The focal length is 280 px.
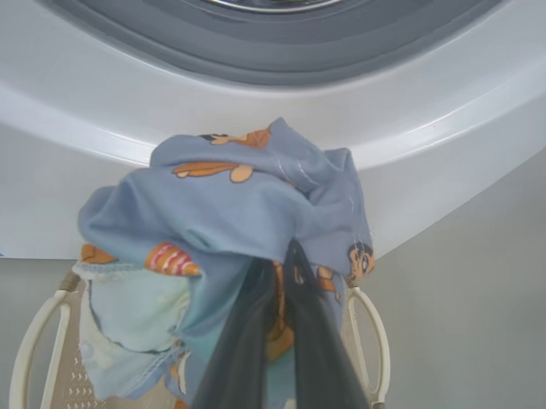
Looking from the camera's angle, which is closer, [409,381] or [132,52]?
[132,52]

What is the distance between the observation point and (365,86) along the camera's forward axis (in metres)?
0.186

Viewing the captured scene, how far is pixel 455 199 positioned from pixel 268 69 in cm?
25.2

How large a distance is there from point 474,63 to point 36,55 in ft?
0.892

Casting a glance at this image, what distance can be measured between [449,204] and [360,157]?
0.150m

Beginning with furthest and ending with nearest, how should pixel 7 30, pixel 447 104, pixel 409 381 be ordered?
pixel 409 381
pixel 447 104
pixel 7 30

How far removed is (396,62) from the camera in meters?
0.173

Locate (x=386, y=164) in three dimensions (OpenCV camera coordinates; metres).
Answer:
(0.100, -0.035, 0.240)

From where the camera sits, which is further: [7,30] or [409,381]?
[409,381]

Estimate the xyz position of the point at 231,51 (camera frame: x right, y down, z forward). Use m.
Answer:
(-0.027, -0.100, 0.181)

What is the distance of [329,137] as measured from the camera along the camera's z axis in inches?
8.93

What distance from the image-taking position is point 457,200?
11.87 inches

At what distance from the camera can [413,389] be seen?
0.403 m

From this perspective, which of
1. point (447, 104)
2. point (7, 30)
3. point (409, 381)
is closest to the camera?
point (7, 30)

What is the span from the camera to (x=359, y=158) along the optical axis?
239 millimetres

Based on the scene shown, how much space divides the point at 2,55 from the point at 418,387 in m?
0.575

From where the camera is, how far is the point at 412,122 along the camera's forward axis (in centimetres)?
21.6

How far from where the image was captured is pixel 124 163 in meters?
0.211

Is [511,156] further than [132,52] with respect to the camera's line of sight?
Yes

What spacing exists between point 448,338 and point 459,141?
400 millimetres

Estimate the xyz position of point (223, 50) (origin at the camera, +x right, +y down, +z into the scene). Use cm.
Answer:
(-3.2, -10.0, 17.9)

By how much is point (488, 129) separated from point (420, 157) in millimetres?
55

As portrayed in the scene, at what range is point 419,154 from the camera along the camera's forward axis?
232 mm
